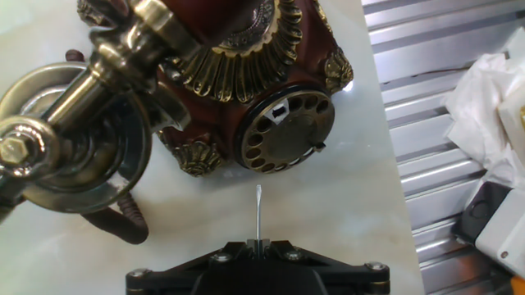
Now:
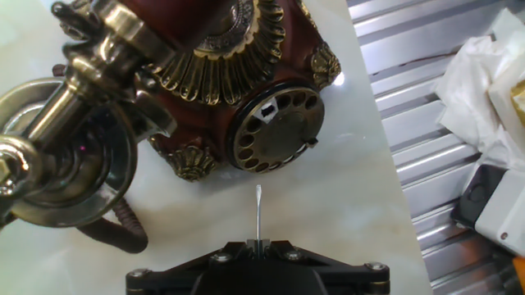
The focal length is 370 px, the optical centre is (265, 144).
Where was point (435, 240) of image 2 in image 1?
[434, 253]
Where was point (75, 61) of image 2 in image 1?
[102, 47]
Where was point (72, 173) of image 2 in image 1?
[86, 159]
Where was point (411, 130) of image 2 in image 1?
[418, 142]
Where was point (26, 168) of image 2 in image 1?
[43, 151]
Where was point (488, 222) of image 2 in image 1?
[489, 240]
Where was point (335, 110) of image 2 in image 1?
[343, 116]
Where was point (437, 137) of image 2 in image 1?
[443, 150]
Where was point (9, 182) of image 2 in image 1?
[26, 164]
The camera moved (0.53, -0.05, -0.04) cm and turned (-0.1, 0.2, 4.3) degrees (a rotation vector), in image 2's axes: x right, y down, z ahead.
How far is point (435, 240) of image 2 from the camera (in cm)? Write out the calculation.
In image 1: (434, 253)
Lens distortion: small
Without the rotation = (434, 253) rotated by (0.1, -0.2, -4.3) degrees = (440, 239)
Disparity in x = 440 - 435 = 5 px, too small to triangulate
Estimated depth ≈ 41.4 cm
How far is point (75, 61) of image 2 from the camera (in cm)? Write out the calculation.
In image 1: (102, 47)
Lens distortion: small
Without the rotation = (102, 47) rotated by (0.1, -0.2, -4.3) degrees = (94, 59)
Disparity in x = 94 - 75 = 19 px
Pixels from centre = 94 - 265 = -171 px
Depth = (focal length * move right - pixels from centre * move ahead) / disparity = (370 * 0.53 - (-171) * (-0.04)) / 19 = (196.1 - 6.84) / 19 = 189.26 / 19 = 10.0 cm
